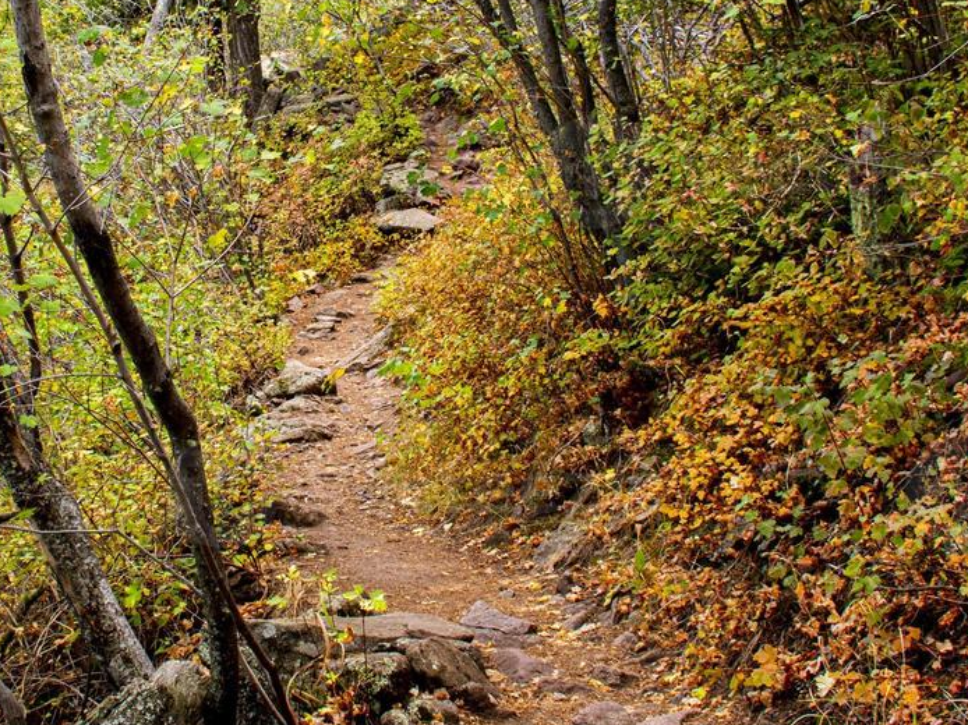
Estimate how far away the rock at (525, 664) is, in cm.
606.2
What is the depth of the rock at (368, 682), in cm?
555.1
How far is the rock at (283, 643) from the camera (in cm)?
598.4
